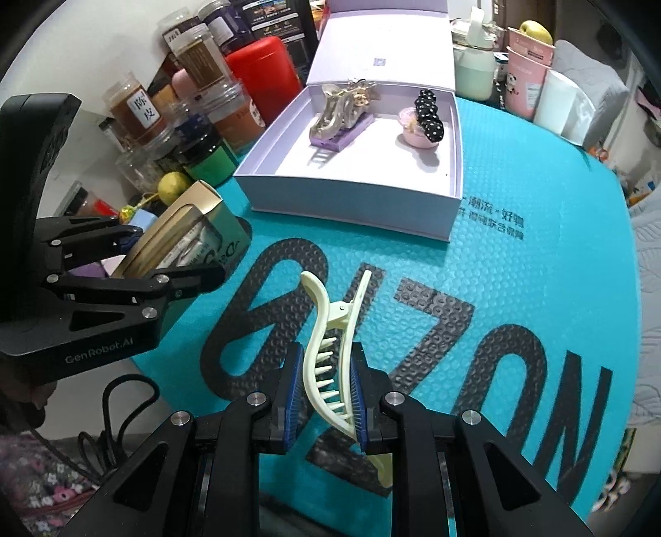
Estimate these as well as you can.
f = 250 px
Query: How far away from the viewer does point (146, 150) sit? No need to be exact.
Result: Somewhere near 28cm.
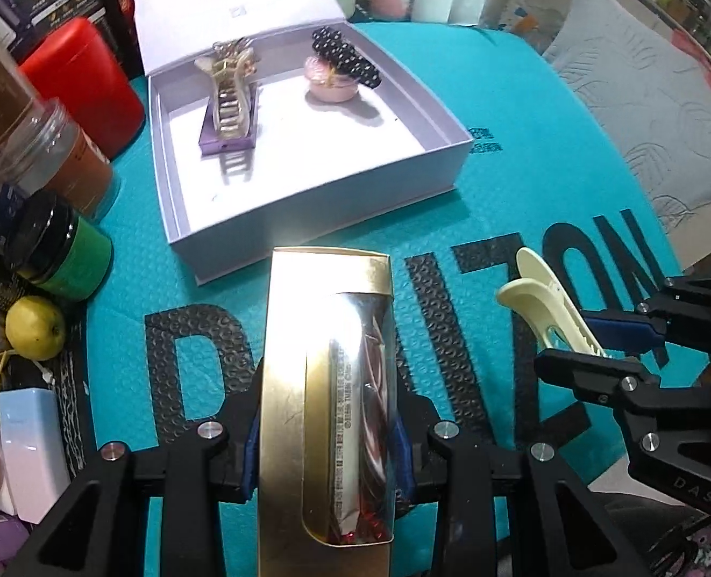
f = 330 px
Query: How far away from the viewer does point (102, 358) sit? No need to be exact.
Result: Somewhere near 20cm.
